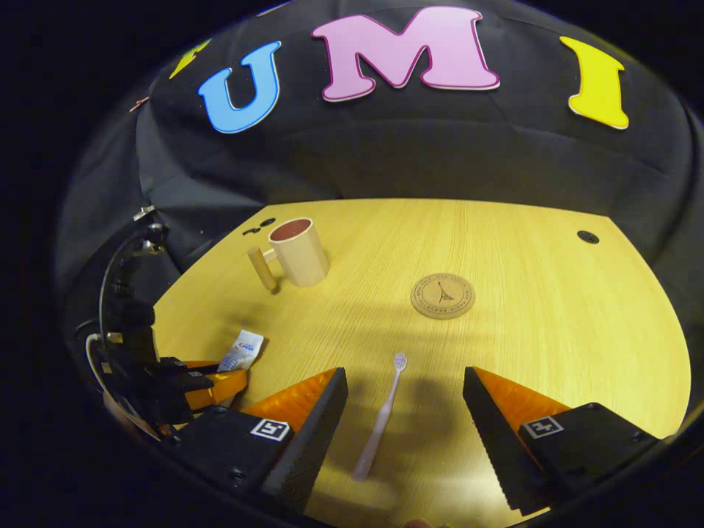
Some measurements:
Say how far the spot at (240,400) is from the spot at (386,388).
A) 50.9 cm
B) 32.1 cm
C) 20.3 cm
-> C
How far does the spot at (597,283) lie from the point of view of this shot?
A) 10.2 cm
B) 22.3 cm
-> B
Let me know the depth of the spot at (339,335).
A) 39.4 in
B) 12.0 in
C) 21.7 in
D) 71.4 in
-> B
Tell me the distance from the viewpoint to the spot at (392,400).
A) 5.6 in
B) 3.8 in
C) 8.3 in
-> C
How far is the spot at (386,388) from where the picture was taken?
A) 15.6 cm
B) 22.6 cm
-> B
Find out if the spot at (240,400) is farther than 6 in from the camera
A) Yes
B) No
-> A
